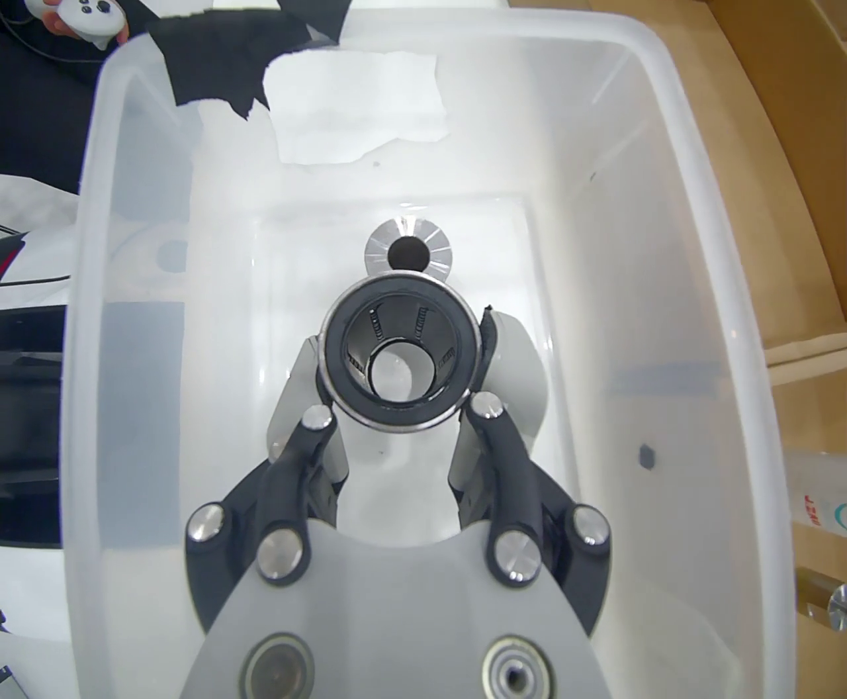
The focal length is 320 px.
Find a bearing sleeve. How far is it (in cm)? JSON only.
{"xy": [463, 343], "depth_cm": 10.4}
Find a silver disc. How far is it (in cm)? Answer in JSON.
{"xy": [407, 253], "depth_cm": 13.6}
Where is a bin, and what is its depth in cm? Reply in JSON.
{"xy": [696, 265], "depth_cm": 9.4}
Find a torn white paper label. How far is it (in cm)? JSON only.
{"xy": [358, 106], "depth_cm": 12.8}
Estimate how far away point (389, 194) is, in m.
0.190
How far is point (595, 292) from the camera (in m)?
0.147
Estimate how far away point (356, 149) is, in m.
0.151
